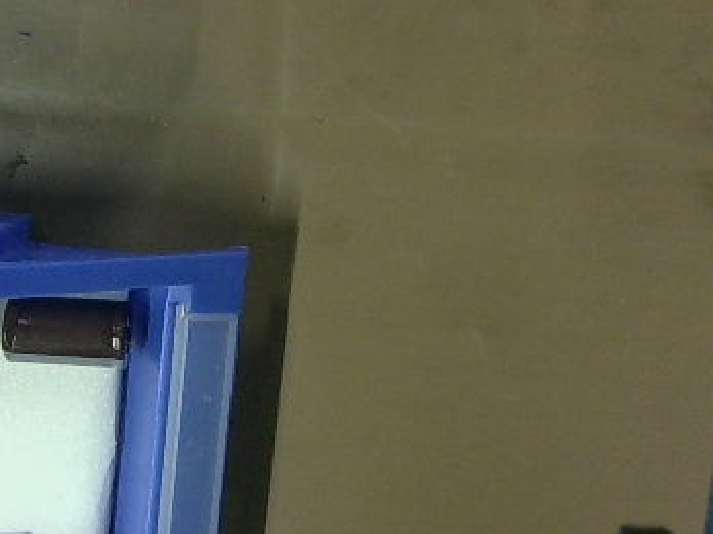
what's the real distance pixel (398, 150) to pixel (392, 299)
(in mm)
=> ~72 mm
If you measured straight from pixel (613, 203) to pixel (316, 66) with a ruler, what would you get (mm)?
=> ~155 mm
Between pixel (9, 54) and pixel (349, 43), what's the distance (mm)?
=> ~157 mm
